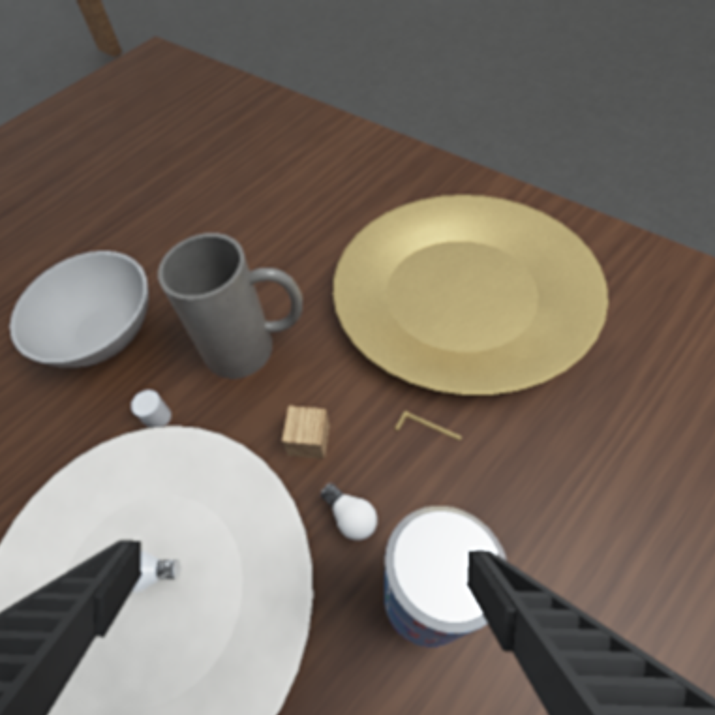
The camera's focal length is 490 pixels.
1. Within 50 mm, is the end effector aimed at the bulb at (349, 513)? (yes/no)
no
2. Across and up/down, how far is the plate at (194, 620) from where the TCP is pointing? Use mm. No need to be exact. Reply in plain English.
To point right at the plate at (194, 620), I need to shift 77 mm to the left and 156 mm down.
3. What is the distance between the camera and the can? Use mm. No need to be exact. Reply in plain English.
From the viewpoint of this photo, the can is 213 mm away.
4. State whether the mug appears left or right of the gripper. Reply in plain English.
To line up with the mug, the gripper must shift left.
